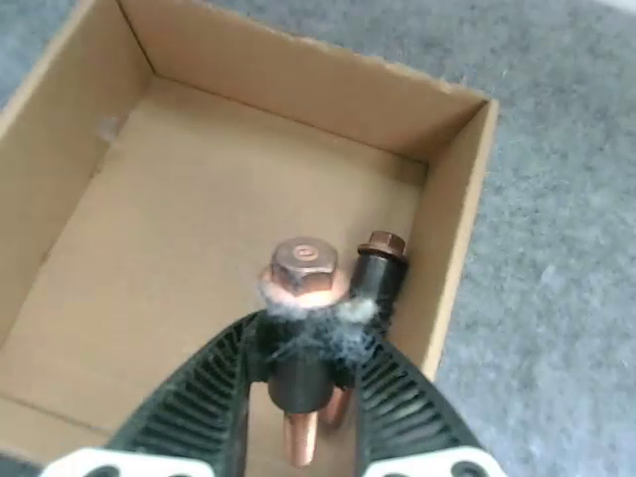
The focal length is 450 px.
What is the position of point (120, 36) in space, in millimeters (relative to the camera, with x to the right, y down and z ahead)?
(-83, -80, 178)

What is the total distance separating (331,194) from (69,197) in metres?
0.107

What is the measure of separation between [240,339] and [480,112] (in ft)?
0.380

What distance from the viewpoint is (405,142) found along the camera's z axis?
194mm

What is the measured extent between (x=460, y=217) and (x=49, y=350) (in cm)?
15.8

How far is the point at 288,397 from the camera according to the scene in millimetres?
115

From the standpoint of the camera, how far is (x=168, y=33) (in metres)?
0.180

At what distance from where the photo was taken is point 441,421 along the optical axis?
0.279 feet

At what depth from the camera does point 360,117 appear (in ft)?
0.620

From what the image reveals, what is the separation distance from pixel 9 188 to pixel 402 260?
139mm

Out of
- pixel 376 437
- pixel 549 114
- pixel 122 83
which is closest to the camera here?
pixel 376 437

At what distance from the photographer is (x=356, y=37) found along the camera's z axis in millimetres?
228

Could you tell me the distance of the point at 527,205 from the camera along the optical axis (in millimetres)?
202

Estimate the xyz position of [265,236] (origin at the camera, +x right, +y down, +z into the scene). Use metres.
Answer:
(-0.027, -0.001, 0.189)

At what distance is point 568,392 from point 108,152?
0.214 m

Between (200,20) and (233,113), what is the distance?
4.6 centimetres

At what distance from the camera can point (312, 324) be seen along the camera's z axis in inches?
4.15

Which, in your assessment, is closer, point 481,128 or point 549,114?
point 481,128

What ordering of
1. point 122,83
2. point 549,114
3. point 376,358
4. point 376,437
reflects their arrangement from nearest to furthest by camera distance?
point 376,437 < point 376,358 < point 122,83 < point 549,114

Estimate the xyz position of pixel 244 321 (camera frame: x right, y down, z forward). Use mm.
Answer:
(-22, 21, 116)

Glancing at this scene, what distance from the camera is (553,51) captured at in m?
0.232

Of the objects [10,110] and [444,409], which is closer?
[444,409]

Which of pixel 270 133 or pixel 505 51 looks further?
pixel 505 51
